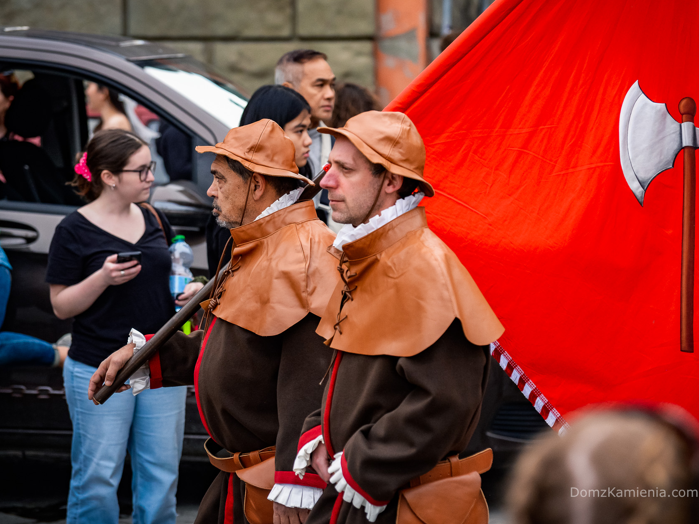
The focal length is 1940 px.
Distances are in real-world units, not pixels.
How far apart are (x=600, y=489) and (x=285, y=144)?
3.86 meters

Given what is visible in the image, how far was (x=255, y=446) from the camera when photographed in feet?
19.5

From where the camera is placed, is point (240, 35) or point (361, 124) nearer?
point (361, 124)

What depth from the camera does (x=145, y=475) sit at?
8154 millimetres

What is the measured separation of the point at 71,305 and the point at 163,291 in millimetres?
464

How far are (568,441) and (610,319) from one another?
371 cm

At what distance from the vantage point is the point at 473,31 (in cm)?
620

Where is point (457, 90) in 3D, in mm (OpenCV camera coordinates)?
(351, -557, 6310)

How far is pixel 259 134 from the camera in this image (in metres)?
6.01

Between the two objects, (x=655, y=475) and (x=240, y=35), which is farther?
(x=240, y=35)

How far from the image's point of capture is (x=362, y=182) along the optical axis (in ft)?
16.6

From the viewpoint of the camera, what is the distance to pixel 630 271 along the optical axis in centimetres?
607

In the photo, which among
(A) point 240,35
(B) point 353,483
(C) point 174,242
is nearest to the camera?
(B) point 353,483

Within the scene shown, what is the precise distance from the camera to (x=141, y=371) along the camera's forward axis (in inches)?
254

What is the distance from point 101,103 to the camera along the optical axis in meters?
11.9

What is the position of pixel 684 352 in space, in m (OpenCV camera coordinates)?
(1.03, 0.28, 5.98)

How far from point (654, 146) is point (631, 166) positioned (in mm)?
103

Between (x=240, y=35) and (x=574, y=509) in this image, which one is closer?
(x=574, y=509)

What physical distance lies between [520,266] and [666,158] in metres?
0.58

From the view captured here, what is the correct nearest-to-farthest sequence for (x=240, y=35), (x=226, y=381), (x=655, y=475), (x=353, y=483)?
(x=655, y=475) < (x=353, y=483) < (x=226, y=381) < (x=240, y=35)

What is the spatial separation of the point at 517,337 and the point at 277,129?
1.02m

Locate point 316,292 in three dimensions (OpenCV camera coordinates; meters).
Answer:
(-0.10, 0.09, 5.70)

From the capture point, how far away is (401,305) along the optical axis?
477 cm
